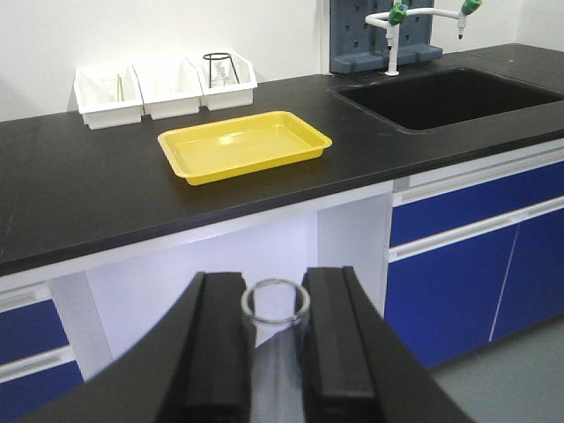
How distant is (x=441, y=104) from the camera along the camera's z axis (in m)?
1.497

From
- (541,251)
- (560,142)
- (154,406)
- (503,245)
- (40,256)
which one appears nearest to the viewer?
(154,406)

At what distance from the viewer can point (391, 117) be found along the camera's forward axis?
1.436 metres

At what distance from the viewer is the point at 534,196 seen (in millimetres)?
1079

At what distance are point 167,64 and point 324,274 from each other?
1316mm

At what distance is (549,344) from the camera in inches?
54.82

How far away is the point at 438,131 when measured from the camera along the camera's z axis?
998mm

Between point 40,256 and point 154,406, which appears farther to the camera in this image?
point 40,256

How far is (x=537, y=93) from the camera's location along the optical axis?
1234 millimetres

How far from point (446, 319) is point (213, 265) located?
653 mm

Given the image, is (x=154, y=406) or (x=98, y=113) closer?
(x=154, y=406)

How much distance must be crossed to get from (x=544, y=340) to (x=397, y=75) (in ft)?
3.213

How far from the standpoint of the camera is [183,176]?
800 mm

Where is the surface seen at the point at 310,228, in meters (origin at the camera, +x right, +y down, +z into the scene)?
(0.118, 0.113, 1.338)

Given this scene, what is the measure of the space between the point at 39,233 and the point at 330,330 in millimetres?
739

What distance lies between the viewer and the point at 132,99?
119.1cm

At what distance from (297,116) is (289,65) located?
401 mm

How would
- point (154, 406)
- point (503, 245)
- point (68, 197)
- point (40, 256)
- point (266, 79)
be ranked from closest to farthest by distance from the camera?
point (154, 406)
point (40, 256)
point (68, 197)
point (503, 245)
point (266, 79)

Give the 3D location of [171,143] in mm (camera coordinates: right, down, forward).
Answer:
(-231, -112, 993)

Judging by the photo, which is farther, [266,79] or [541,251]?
[266,79]

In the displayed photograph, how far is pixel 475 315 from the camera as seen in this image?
1215mm

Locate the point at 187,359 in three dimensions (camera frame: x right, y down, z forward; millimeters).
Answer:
(-16, 32, 84)

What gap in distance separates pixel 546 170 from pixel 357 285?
114.6 centimetres
